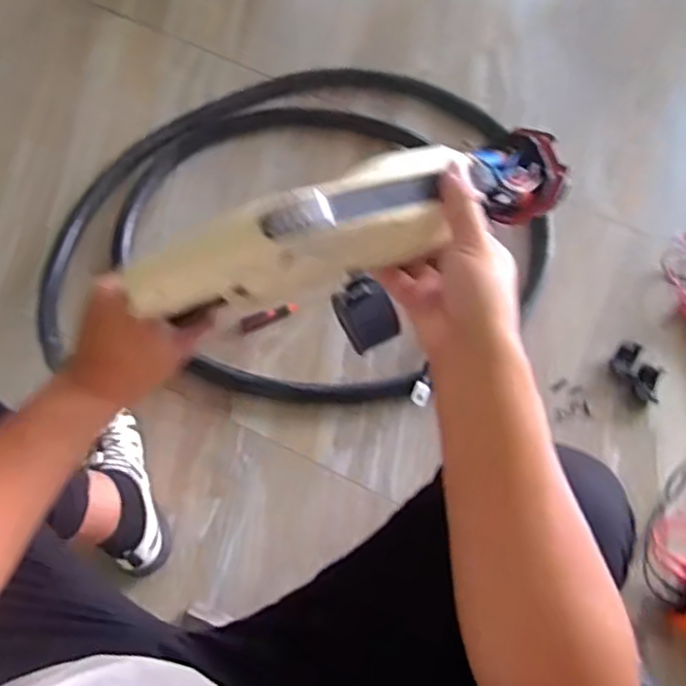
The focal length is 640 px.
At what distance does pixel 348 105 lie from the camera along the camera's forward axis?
3.853ft

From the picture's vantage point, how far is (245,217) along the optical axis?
14.91 inches

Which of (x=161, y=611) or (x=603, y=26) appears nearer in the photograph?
(x=161, y=611)

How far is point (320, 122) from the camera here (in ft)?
3.826

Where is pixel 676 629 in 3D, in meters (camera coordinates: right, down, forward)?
(0.462, 0.397, 0.891)

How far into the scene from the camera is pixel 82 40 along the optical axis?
1271 millimetres

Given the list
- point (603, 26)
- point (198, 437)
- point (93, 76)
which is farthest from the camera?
point (603, 26)

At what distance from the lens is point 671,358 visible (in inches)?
40.50

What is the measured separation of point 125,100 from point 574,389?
965 mm

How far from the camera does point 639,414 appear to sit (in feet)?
3.339

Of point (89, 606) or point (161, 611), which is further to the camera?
point (161, 611)

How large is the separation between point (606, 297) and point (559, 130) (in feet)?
1.324

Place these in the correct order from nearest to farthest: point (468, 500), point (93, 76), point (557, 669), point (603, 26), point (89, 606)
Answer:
point (557, 669) → point (468, 500) → point (89, 606) → point (93, 76) → point (603, 26)

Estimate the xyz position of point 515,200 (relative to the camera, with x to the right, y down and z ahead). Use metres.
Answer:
(0.131, -0.108, 0.487)

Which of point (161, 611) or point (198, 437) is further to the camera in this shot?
point (198, 437)

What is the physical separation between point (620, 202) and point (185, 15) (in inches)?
36.87

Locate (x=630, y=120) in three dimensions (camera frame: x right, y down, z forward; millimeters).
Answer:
(561, -434, 1257)

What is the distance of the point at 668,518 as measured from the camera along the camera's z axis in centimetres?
97.3

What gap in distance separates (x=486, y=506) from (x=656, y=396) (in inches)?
29.34

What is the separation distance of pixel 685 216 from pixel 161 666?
3.789ft

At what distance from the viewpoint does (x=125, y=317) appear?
45.4 centimetres

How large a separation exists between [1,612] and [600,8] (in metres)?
1.540

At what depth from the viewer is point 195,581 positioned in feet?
3.013
